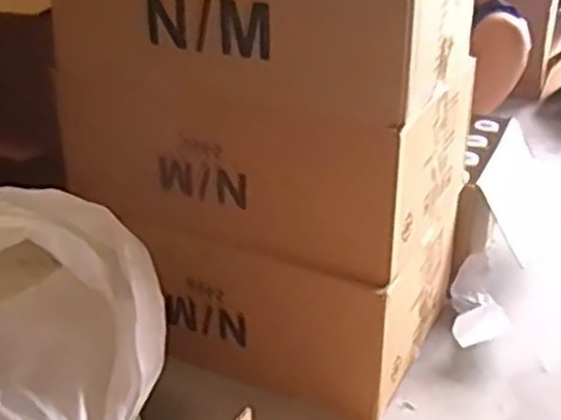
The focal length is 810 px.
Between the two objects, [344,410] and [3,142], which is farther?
[3,142]

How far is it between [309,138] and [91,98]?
388 mm

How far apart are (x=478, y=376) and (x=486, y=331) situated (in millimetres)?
82

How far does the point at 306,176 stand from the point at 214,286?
273mm

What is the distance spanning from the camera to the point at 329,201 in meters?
1.21

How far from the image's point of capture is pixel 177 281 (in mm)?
1394

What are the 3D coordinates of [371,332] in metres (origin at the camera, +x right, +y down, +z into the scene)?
(0.140, 0.189, 1.265)

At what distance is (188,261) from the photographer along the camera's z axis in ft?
4.49

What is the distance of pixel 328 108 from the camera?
1154mm

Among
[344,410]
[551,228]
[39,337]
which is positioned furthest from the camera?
[551,228]

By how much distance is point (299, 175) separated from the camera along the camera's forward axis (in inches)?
48.21

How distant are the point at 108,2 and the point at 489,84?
3.597 feet

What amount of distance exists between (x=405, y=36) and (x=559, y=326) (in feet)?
2.58

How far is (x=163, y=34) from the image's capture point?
3.924 feet

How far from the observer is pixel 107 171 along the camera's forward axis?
1.38 metres

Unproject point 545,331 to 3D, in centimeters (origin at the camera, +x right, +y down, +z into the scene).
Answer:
(50.9, 23.2, 156.6)

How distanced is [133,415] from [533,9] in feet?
6.16

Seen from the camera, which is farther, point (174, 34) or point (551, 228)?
point (551, 228)

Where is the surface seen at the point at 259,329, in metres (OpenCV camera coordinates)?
(-0.035, 0.197, 1.351)

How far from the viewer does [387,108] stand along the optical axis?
1.11m

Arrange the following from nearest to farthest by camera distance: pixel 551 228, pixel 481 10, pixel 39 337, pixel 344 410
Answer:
pixel 39 337 < pixel 344 410 < pixel 551 228 < pixel 481 10

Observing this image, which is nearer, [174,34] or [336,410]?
[174,34]

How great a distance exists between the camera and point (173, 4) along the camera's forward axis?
45.77 inches
